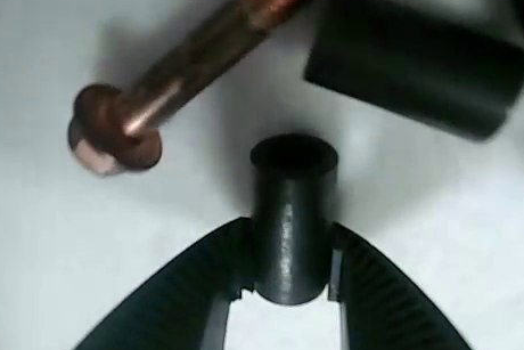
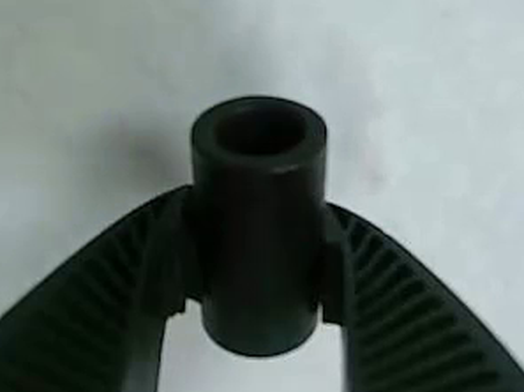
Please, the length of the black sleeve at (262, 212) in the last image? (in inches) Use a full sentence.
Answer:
The length of the black sleeve at (262, 212) in the last image is about 1.6in.
